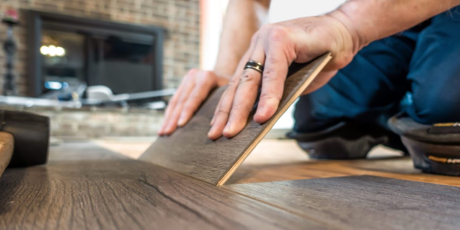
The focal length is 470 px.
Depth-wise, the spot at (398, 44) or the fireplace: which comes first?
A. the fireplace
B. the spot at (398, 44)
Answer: B
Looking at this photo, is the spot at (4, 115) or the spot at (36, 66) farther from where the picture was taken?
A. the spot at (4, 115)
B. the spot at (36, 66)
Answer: B
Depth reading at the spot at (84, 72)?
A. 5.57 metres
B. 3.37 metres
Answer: B
